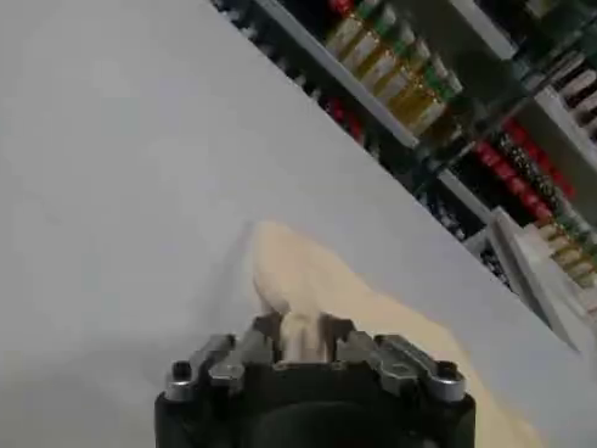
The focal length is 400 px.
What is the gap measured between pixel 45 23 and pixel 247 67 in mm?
238

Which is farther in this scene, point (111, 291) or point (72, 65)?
point (72, 65)

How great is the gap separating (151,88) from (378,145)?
1311 millimetres

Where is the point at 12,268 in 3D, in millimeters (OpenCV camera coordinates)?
(-109, 17, 146)

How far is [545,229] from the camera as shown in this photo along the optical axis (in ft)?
4.78

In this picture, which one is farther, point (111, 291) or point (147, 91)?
point (147, 91)

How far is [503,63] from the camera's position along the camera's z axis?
4.016 ft

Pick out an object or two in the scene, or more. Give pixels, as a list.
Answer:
- cream fabric (300,285)

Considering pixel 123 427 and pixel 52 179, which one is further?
pixel 52 179

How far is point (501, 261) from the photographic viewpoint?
111.1 centimetres

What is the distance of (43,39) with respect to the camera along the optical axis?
239 millimetres

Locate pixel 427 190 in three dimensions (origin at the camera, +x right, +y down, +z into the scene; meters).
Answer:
(0.501, -0.130, 1.599)

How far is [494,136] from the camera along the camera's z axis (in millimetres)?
1313

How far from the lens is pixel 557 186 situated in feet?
4.57

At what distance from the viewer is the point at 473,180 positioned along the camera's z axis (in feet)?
4.59

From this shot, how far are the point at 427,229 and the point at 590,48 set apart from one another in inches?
34.30

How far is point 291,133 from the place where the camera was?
428 millimetres

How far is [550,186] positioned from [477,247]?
37.4 centimetres
